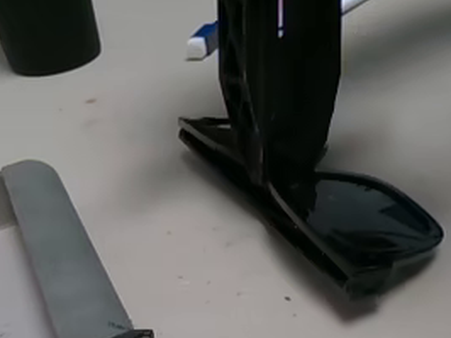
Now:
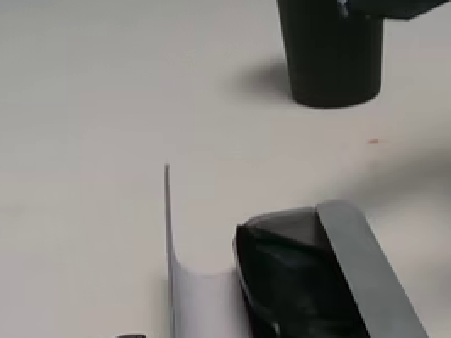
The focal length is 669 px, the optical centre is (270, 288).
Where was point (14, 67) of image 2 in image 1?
out of view
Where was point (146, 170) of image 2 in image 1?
out of view
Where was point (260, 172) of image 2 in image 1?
out of view
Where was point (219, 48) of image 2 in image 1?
out of view
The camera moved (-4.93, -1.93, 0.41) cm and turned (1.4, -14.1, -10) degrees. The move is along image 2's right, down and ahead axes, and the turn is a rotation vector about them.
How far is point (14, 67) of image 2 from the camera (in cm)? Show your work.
In image 1: out of view, so can't triangulate
Depth ~ 59.9 cm
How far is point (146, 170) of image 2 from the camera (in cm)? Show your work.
In image 1: out of view, so can't triangulate
Depth ~ 38.7 cm
